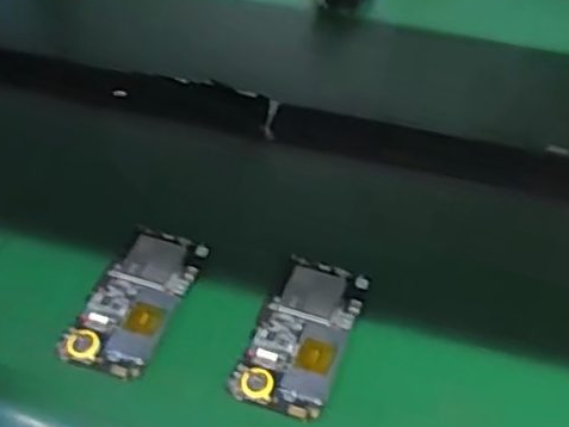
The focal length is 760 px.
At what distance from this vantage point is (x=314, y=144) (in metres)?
0.677

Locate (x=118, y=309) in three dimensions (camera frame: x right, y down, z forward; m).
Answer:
(-0.121, 0.070, 0.556)

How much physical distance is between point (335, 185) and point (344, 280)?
0.122 meters

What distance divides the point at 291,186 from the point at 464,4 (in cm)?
33.3

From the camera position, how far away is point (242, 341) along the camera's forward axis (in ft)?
1.753

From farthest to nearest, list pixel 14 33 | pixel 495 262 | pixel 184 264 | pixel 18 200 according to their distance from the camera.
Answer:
pixel 18 200 → pixel 14 33 → pixel 495 262 → pixel 184 264

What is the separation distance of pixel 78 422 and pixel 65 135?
69.6 cm

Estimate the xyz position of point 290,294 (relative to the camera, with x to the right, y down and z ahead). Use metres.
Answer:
(0.004, 0.059, 0.559)

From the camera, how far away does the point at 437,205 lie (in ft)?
2.175

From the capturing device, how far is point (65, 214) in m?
1.154

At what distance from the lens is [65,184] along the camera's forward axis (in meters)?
1.141

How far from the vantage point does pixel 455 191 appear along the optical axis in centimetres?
66.8

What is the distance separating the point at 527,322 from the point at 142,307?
0.316 meters

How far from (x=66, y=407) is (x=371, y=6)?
0.529 m

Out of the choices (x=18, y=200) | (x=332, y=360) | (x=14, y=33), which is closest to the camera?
(x=332, y=360)

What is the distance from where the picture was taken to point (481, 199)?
0.661 m

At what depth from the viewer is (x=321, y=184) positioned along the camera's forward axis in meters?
0.666

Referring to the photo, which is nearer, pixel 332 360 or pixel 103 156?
pixel 332 360

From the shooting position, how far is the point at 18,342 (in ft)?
1.771

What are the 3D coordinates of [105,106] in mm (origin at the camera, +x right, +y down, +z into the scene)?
(-261, -156, 1113)

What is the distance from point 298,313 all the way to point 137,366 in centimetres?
11.9

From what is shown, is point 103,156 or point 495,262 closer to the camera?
point 495,262

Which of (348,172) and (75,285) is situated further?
(348,172)
